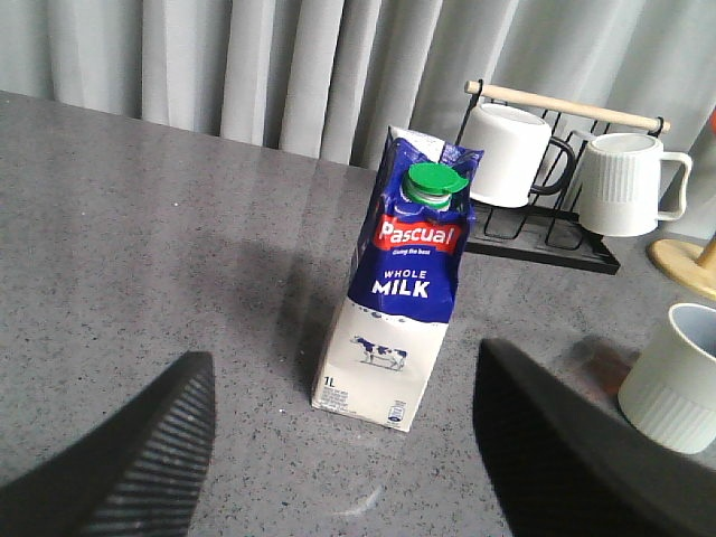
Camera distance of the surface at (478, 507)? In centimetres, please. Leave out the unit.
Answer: 37
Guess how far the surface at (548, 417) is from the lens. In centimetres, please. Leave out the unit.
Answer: 8
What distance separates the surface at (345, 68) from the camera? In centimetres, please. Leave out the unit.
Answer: 72
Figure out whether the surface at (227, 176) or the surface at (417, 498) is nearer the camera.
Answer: surface at (417, 498)
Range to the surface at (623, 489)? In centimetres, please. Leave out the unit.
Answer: 7
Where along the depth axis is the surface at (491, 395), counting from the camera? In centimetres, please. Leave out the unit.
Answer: 10
